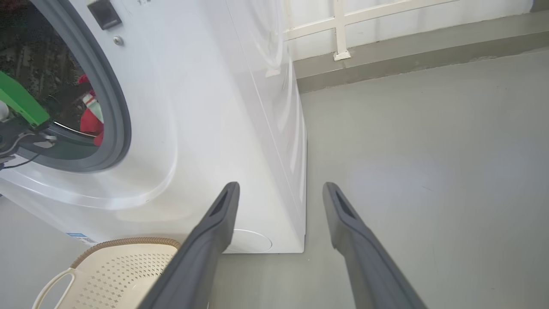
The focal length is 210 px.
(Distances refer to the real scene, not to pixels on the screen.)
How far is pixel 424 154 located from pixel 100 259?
74.3cm

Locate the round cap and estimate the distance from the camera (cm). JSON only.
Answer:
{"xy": [251, 240], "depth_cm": 36.8}

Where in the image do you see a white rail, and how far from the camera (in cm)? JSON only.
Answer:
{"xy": [343, 25], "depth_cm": 74.9}

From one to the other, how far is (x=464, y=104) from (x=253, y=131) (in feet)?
2.232

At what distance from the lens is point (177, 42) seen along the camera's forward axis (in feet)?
0.499

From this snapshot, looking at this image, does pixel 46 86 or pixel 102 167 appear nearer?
pixel 102 167

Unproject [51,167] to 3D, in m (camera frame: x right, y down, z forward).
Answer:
(-0.347, 0.021, 0.313)

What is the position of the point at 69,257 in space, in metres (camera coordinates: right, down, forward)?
(-0.583, 0.294, 0.570)

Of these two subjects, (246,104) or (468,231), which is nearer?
(246,104)

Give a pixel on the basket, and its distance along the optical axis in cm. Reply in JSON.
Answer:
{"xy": [120, 271], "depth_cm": 43.6}

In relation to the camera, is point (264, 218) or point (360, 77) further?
point (360, 77)

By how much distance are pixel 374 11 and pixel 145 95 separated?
0.820 metres

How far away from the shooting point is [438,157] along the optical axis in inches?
19.04

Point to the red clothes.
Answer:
[90,122]

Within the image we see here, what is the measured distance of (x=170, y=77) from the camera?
0.173 meters

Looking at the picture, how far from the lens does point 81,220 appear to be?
0.398 meters

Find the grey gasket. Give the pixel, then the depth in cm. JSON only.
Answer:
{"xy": [120, 107], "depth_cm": 21.9}

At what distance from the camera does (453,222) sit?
0.380 metres

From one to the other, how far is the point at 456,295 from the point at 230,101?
0.421 metres

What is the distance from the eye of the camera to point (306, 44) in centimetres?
84.2

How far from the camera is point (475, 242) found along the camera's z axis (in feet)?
1.128

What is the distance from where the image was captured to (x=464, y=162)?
0.456m
